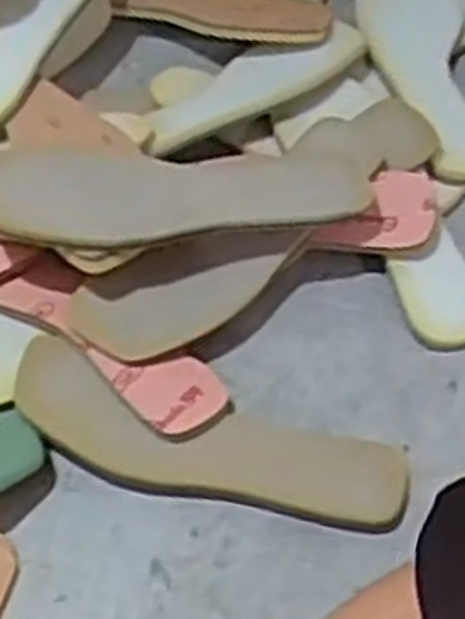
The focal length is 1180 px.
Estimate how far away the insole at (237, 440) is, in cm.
71.4
